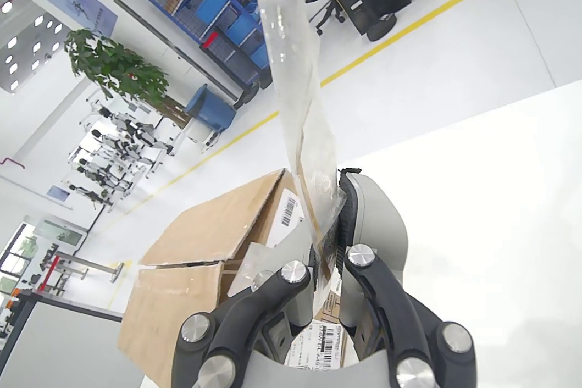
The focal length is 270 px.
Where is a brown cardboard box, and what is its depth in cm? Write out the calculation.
Location: (212, 233)
Edge pixels: (133, 361), (245, 184)
Span in pixels = √((245 - 133)² + (361 - 184)²) = 209 px
Real span ≈ 25.1 cm
Distance from the camera = focal length × real span / span in pixels = 270 × 25.1 / 209 = 32.4 cm
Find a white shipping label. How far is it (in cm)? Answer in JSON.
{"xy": [288, 215], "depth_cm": 28.5}
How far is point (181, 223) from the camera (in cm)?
44.9
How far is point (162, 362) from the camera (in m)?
0.270
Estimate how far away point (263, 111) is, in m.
3.049
